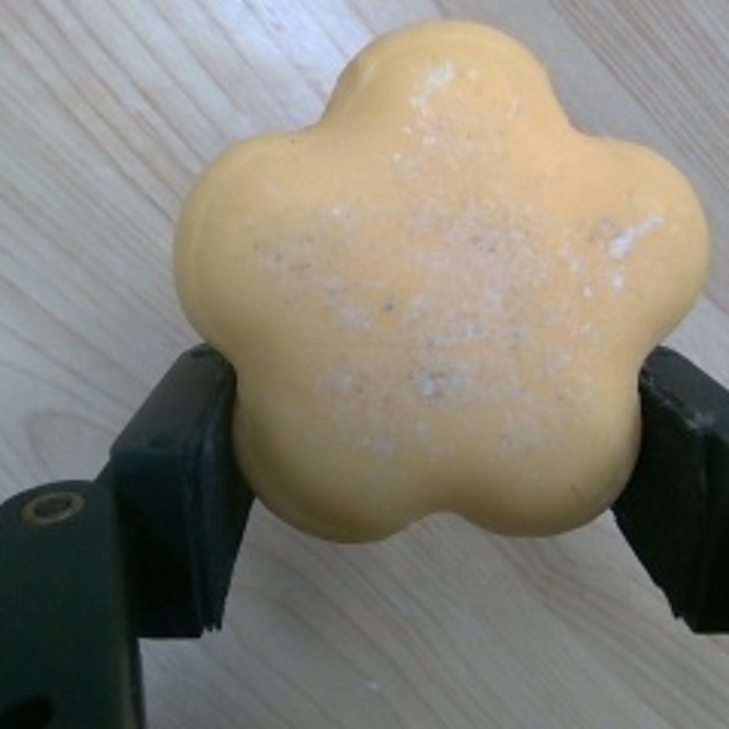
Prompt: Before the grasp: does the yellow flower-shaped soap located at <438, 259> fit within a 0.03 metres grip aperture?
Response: no

